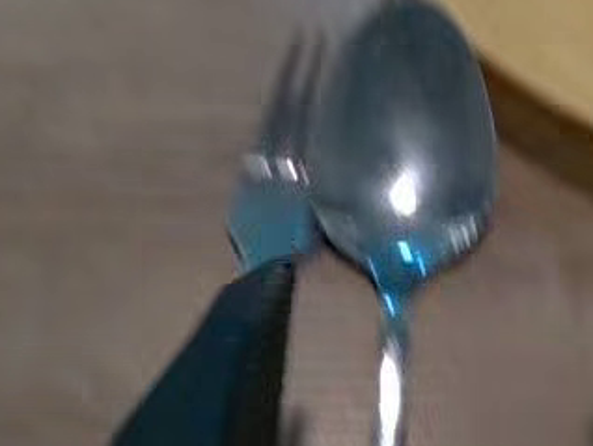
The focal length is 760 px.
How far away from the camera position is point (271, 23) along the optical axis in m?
0.171

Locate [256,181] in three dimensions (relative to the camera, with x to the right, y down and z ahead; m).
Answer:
(-0.007, -0.008, 0.143)

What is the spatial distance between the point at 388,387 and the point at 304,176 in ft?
0.145

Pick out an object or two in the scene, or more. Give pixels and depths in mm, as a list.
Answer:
- spoon [401,148]: 132 mm
- fork [273,183]: 143 mm

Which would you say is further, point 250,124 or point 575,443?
point 250,124

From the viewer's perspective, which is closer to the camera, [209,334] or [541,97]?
[209,334]

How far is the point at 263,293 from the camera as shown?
10.7 cm

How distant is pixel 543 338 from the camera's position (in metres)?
0.120

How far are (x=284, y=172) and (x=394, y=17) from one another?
37 millimetres

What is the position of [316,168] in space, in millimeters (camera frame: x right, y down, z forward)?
(4, -10, 138)

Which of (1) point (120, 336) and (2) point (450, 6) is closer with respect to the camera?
(1) point (120, 336)

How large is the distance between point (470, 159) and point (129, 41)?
0.269 feet

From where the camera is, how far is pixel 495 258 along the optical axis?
0.130 m

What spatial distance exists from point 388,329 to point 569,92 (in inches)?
2.20

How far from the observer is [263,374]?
9.4cm

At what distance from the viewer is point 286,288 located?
114 mm

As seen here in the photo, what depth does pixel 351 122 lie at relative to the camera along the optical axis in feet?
0.451

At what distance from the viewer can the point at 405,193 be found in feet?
0.422
